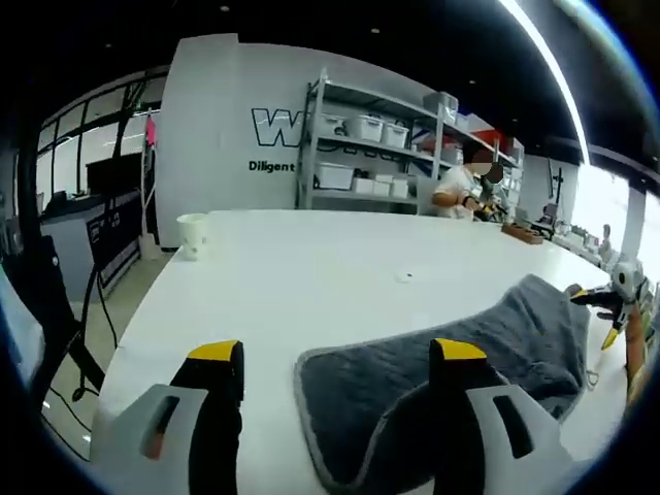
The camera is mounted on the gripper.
Which object has the greater depth, the spot at pixel (356, 228) or the spot at pixel (298, 182)? Use a full sentence.
Of the spot at pixel (356, 228) and the spot at pixel (298, 182), the camera is farther from the spot at pixel (298, 182).
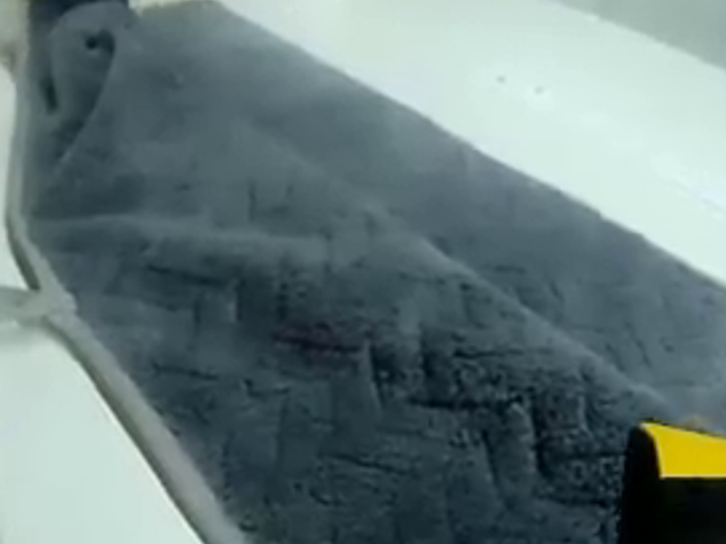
Which object has the greater depth, the spot at pixel (363, 71) or the spot at pixel (569, 41)? Use a full sentence.
Of the spot at pixel (363, 71) and the spot at pixel (569, 41), the camera is farther from the spot at pixel (569, 41).
